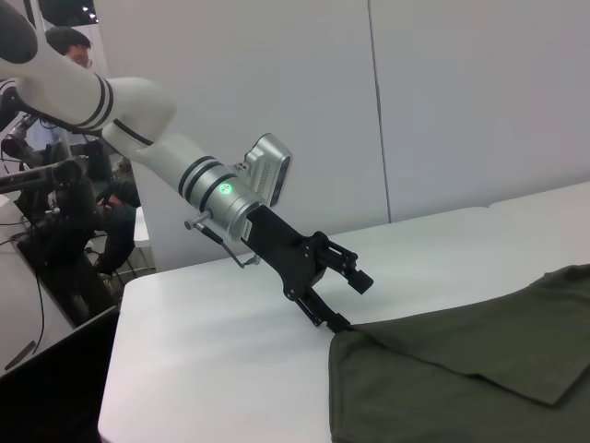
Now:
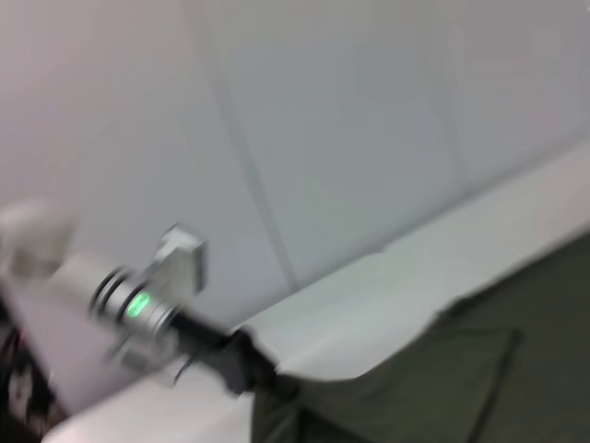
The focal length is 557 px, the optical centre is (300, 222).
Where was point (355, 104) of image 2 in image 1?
[488, 52]
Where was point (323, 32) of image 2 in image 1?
out of view
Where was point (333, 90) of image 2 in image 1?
[468, 32]
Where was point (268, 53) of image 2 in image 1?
out of view
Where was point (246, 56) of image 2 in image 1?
out of view
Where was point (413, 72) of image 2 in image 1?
[558, 30]
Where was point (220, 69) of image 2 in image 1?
out of view
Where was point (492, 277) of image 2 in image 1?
out of view
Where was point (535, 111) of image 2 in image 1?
out of view
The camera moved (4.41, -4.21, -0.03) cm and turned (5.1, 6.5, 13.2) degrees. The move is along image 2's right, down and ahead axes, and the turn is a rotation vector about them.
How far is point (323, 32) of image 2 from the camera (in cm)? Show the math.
In image 1: out of view, so can't triangulate
Estimated depth ≈ 97.2 cm
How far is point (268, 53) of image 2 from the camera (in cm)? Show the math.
In image 1: out of view, so can't triangulate
Estimated depth ≈ 94.1 cm
